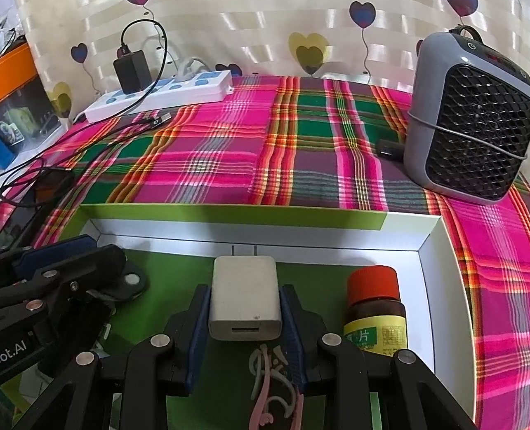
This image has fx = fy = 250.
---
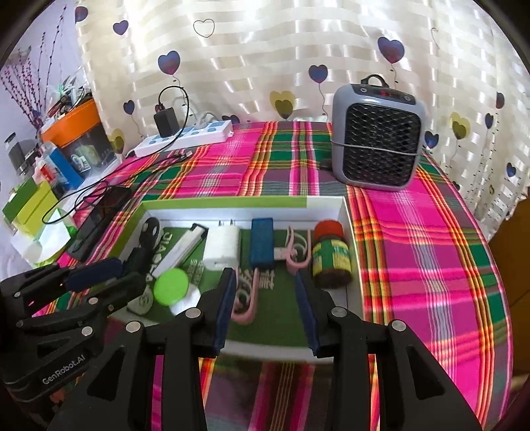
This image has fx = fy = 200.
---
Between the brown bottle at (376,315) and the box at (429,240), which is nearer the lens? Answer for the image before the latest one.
brown bottle
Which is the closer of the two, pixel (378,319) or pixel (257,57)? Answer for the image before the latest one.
pixel (378,319)
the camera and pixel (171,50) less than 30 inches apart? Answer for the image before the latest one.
Yes
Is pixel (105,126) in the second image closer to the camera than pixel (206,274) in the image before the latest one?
No
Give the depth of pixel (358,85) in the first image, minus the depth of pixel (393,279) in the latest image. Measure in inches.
7.6
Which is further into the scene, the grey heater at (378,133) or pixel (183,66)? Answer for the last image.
pixel (183,66)
